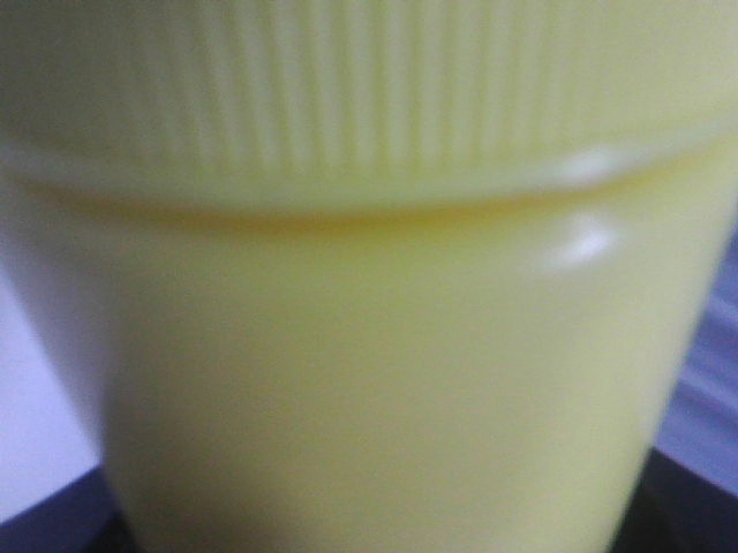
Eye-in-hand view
Operator: Give me the depth of the surface at (684, 194). I need it in cm. Digits only.
Robot: 27.4
Operator: Between the surface at (624, 63) and the surface at (257, 437), what's closest to the camera?
Robot: surface at (257, 437)
Operator: Estimate the camera's range to the surface at (603, 482). I need it in cm. Digits only.
Robot: 6.9
Operator: camera to the surface at (481, 532) distance pls
I need it in cm. Digits only.
Robot: 7.7
Operator: Please tell me the depth of the surface at (211, 508) as seen from the camera. I need it in cm. Digits only.
Robot: 7.0
